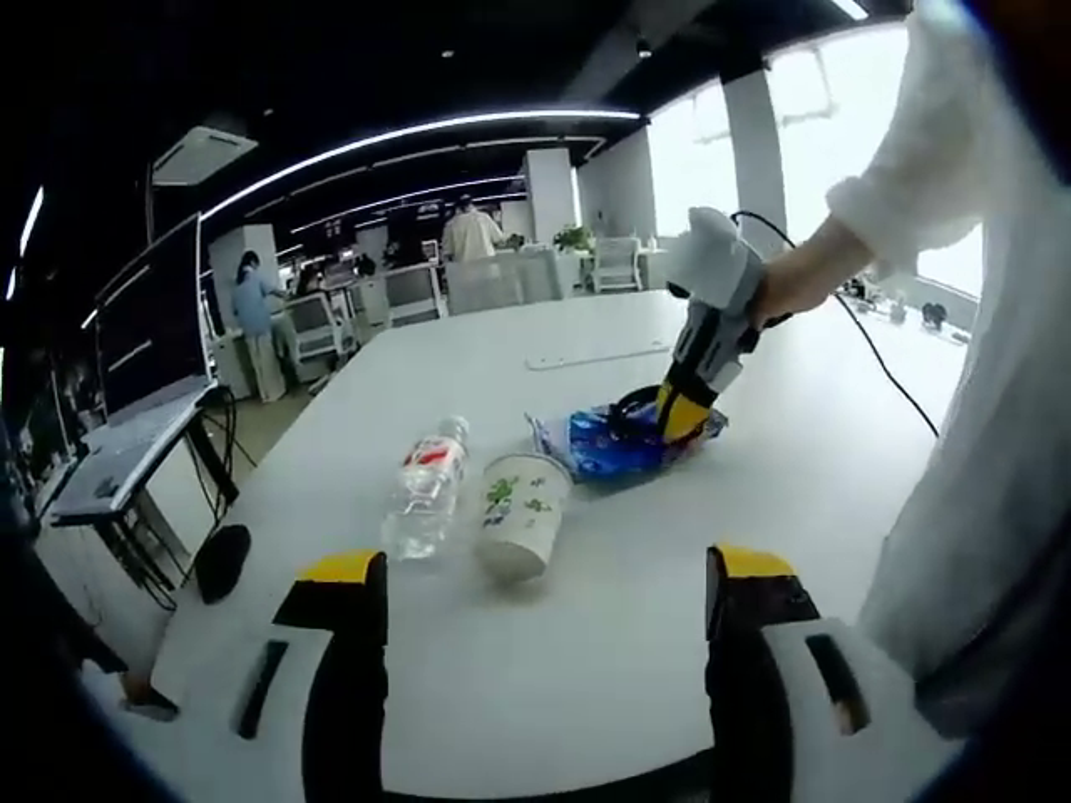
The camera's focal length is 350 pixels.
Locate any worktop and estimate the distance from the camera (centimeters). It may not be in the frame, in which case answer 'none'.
(703, 502), 28cm
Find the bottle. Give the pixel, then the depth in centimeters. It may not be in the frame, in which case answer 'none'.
(427, 485), 28cm
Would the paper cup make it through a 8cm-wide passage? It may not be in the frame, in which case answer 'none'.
Yes.
